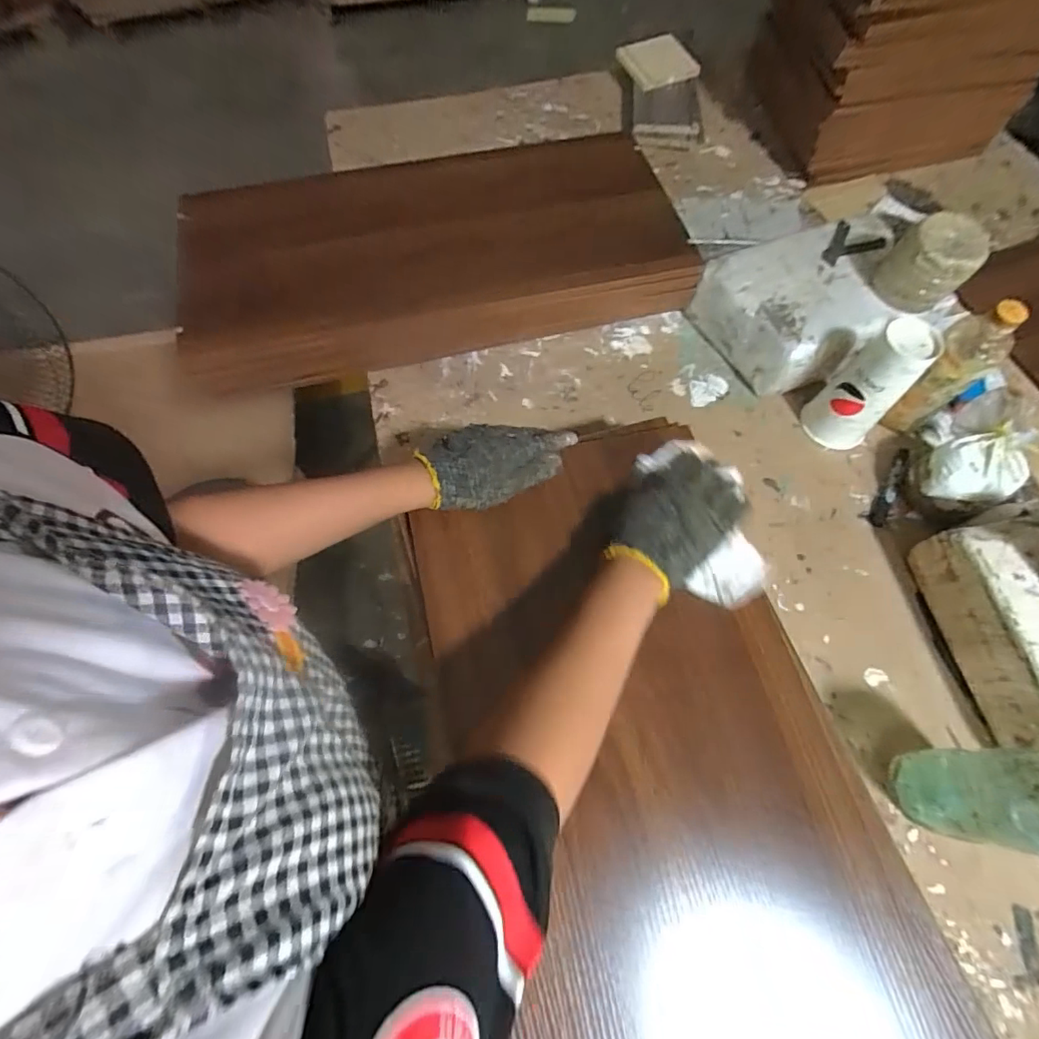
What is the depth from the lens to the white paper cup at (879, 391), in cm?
64.0
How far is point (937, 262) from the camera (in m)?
0.605
